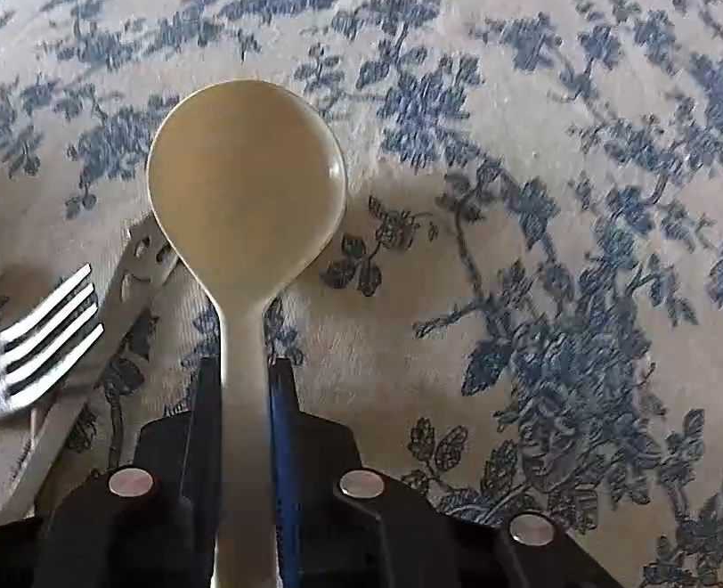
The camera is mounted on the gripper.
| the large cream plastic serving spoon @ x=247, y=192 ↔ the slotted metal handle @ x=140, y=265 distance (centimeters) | 4.1 |
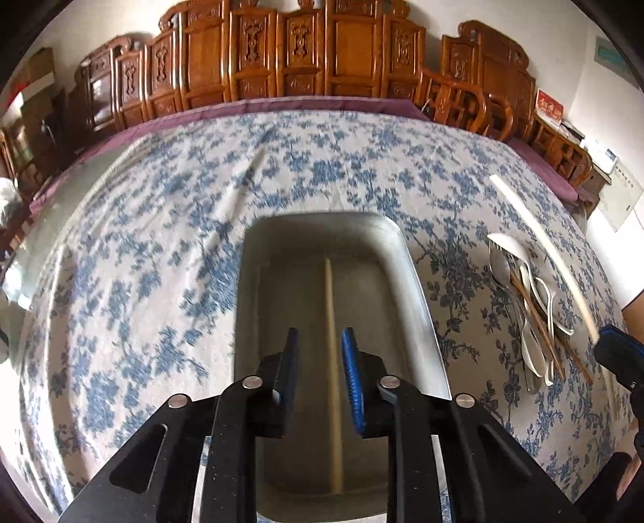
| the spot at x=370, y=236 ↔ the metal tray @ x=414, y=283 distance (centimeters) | 6.6 |
